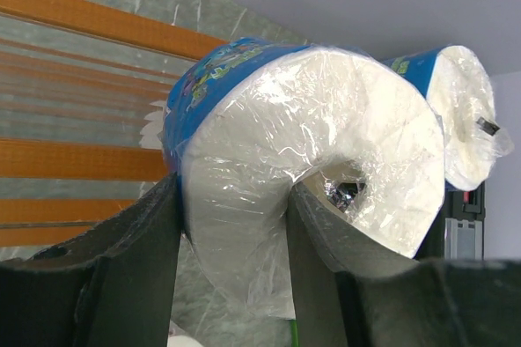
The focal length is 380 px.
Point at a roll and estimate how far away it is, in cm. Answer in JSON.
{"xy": [283, 111], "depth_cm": 12.7}
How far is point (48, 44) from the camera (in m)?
0.216
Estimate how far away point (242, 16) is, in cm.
66.0
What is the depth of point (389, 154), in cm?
14.5
